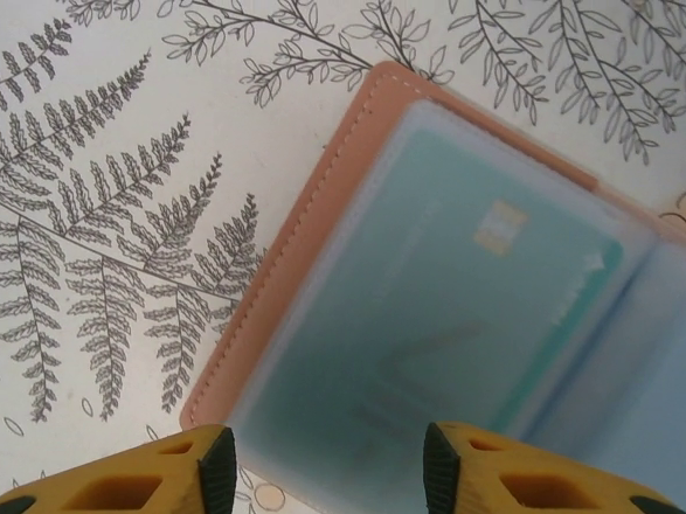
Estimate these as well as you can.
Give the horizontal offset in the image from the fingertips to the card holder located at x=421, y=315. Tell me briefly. Close to 2.1cm right.
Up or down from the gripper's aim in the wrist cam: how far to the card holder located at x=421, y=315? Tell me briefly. Move 1.8cm up.
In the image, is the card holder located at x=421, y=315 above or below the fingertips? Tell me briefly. The card holder located at x=421, y=315 appears above the fingertips in the image.
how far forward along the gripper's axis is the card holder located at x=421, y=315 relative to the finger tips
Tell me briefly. About 2.2cm.
